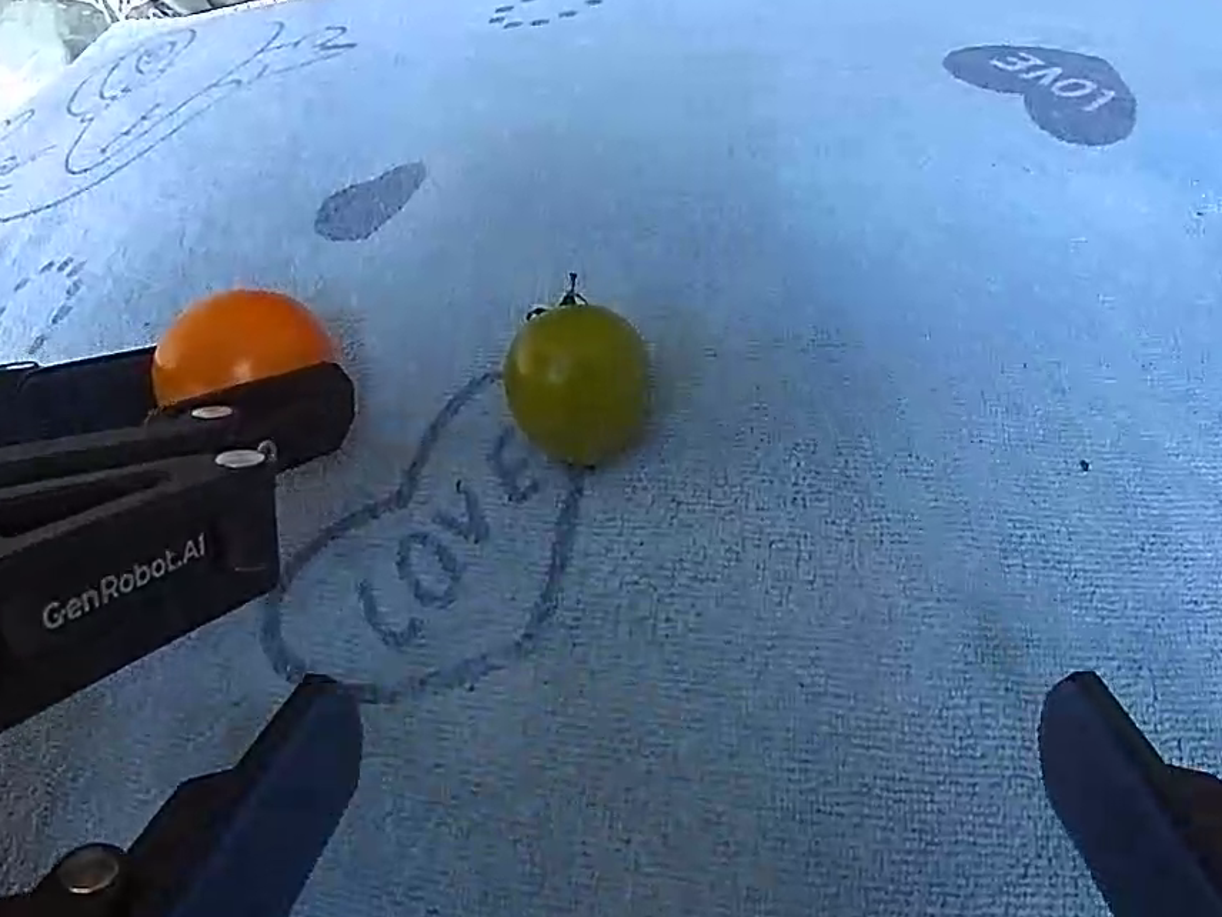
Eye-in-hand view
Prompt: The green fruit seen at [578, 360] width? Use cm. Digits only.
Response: 3.0

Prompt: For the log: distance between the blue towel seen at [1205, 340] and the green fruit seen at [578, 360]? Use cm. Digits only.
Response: 14.0

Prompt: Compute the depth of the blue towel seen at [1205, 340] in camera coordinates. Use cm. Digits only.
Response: 17.6

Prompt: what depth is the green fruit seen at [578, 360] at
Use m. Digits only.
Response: 0.159

